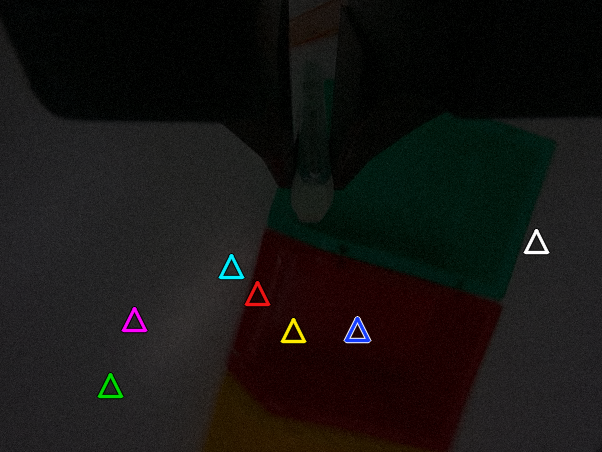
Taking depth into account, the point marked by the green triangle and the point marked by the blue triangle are 22.9 cm apart.
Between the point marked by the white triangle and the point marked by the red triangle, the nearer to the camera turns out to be the point marked by the red triangle.
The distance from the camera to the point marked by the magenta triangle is 32.3 cm.
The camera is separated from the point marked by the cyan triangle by 32.6 cm.
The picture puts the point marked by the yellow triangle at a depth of 33.2 cm.
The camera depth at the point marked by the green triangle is 32.6 cm.
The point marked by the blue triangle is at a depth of 33.8 cm.
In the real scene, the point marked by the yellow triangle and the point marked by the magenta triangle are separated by 14.1 cm, point to point.
